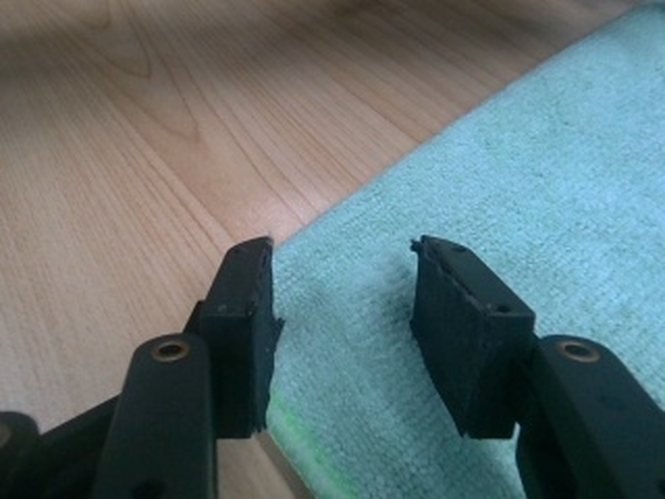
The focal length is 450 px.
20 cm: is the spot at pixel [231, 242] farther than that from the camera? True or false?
false
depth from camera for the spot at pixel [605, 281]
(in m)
It's roughly 0.103 m from the lens.
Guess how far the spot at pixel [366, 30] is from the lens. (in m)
The camera is 0.178 m from the spot at pixel [366, 30].
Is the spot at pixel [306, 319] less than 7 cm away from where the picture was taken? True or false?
false
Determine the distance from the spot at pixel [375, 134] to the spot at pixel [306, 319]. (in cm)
About 7.6 cm apart.
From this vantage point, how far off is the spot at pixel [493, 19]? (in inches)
Roughly 7.2 in from the viewpoint.
